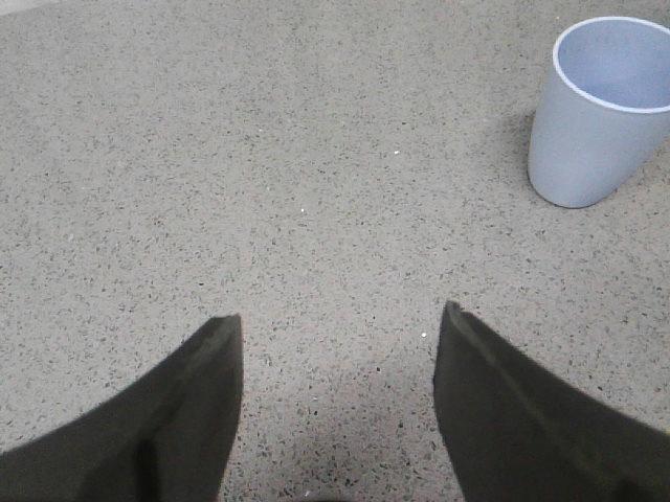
What is the true 3D distance from pixel [280, 119] to pixel [231, 232]?

4.4 inches

How far away from the viewer does pixel [231, 232] sit?

14.2 inches

Quick one: depth of pixel [400, 449]?

11.0 inches

Say the depth of pixel [50, 188].

15.5 inches

